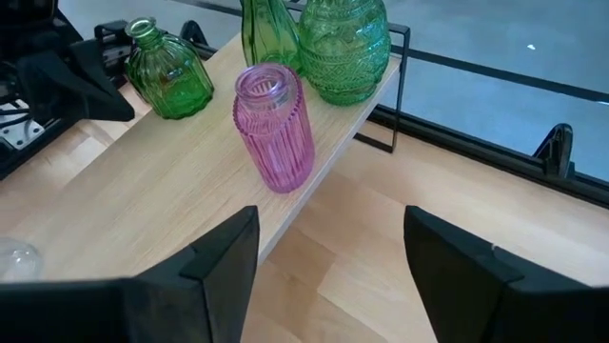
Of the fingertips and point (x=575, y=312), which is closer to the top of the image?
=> The fingertips are nearer the top of the image than point (x=575, y=312).
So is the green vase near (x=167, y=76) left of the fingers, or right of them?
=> From what I can see, left.
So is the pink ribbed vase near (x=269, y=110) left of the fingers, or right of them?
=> From what I can see, left.
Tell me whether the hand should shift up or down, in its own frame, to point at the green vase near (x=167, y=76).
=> The gripper should go up.
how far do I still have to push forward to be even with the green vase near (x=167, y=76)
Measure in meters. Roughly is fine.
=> Still 0.19 meters.
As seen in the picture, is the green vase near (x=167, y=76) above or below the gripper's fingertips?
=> The green vase near (x=167, y=76) appears above the gripper's fingertips in the picture.
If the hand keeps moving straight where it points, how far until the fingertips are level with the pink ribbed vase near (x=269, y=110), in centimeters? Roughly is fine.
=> 9 centimeters more.
